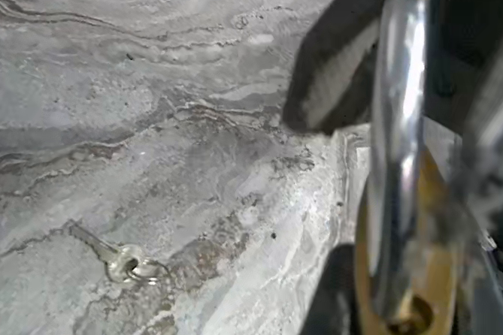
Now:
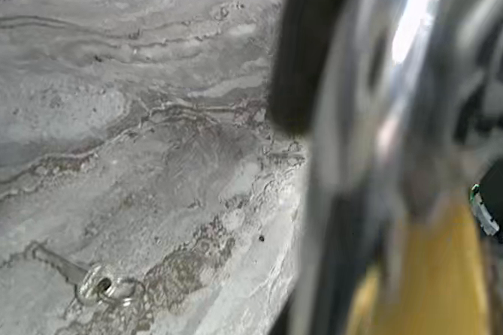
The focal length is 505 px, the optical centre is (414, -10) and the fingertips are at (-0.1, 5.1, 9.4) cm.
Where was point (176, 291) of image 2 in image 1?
[195, 277]
